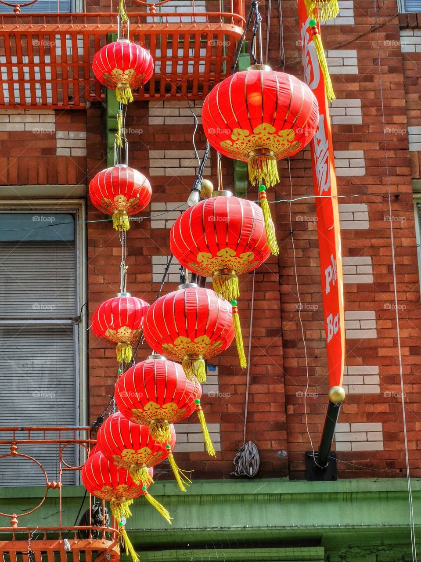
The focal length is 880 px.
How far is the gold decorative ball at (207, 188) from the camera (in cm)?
716.8
